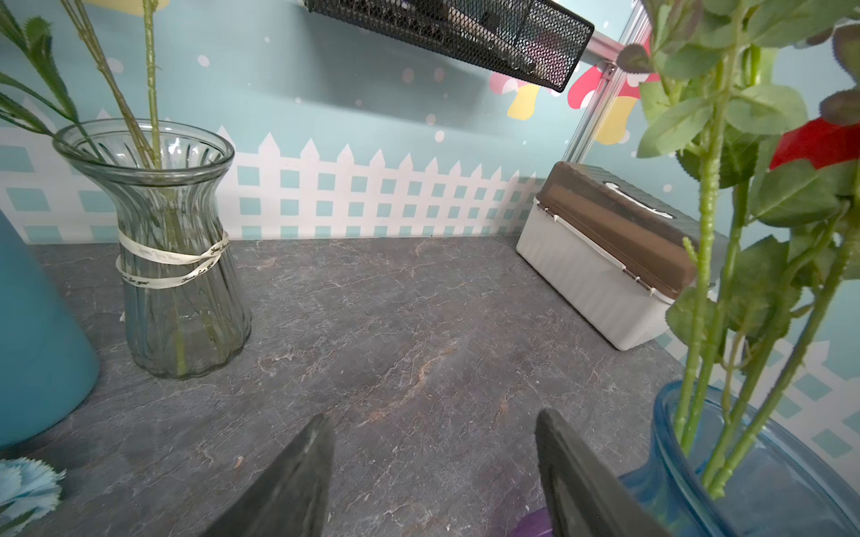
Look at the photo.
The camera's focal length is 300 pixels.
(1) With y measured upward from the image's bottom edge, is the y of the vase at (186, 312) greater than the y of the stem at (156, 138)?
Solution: no
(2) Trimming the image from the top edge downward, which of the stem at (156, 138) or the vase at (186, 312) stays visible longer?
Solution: the vase
